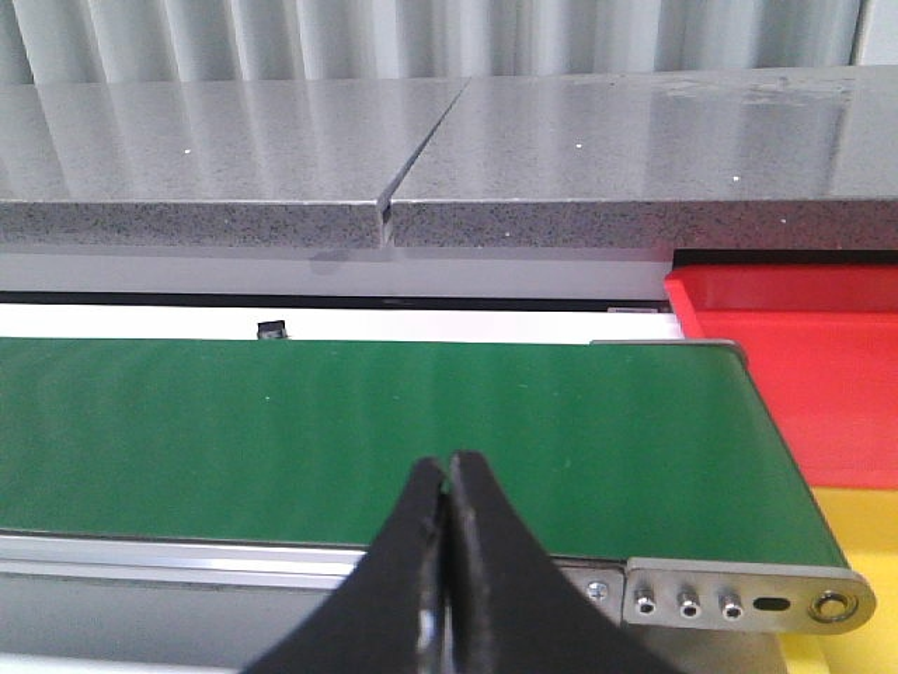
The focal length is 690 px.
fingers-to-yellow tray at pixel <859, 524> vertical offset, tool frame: Down by 13.2 cm
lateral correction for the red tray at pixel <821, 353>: Right
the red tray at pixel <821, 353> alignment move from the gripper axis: Right by 25.6 cm and down by 12.0 cm
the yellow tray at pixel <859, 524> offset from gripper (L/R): Right by 18.9 cm
